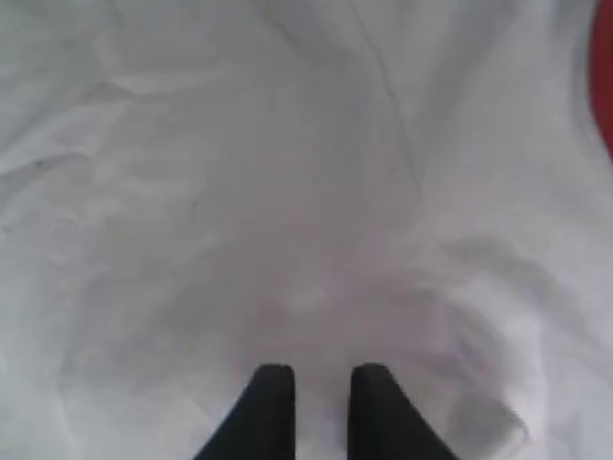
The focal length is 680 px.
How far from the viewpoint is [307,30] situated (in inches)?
7.48

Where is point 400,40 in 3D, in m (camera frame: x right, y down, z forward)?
(0.026, -0.051, 0.183)

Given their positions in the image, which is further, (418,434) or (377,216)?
(377,216)

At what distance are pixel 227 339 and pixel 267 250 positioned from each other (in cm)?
2.5

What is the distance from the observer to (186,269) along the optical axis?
178mm

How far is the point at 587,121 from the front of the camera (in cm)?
16.8

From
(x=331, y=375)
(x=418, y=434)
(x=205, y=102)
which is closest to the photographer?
(x=418, y=434)

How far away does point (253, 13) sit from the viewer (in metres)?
0.195

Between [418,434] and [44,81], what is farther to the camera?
[44,81]

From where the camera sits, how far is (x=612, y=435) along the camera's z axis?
5.89 inches

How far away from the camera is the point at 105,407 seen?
168 millimetres

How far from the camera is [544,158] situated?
0.550 ft

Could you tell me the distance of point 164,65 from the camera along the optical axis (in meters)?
0.196

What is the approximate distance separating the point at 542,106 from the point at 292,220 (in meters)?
0.070

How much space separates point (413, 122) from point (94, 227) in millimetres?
90

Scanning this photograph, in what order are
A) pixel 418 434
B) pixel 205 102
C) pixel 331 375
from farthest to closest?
pixel 205 102 > pixel 331 375 > pixel 418 434

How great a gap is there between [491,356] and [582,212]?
41 millimetres

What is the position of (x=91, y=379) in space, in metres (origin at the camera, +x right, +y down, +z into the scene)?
(-0.053, 0.037, 0.170)

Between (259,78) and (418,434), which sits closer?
(418,434)

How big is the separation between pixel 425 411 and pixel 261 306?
0.155 ft

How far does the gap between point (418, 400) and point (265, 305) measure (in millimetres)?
44

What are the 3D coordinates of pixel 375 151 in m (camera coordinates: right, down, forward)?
(0.018, -0.020, 0.176)

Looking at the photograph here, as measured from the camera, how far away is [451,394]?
0.511ft
